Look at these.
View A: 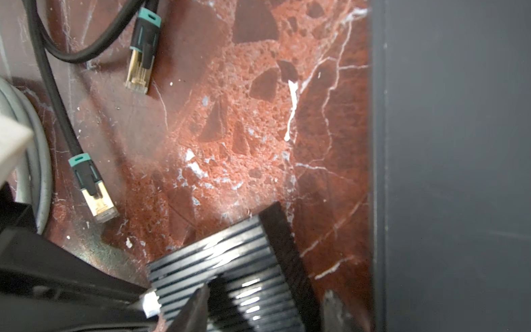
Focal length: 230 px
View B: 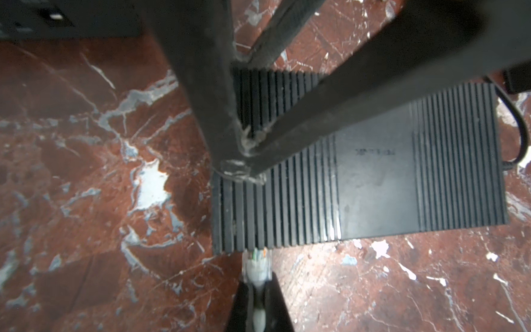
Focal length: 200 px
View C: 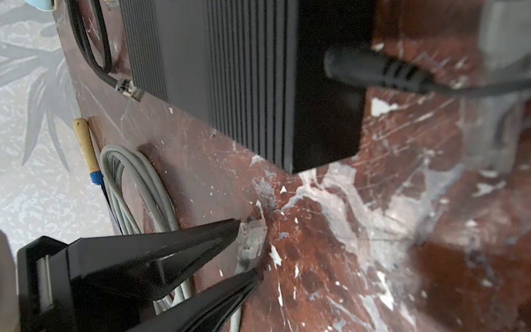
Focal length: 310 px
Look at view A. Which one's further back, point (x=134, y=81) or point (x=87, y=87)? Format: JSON {"answer": "point (x=87, y=87)"}
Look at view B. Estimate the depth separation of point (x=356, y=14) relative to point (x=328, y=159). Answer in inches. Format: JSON {"answer_in": 1.6}
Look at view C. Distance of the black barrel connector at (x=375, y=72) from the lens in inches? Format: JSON {"answer_in": 2.7}
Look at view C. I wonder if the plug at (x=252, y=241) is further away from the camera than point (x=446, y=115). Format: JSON {"answer": true}
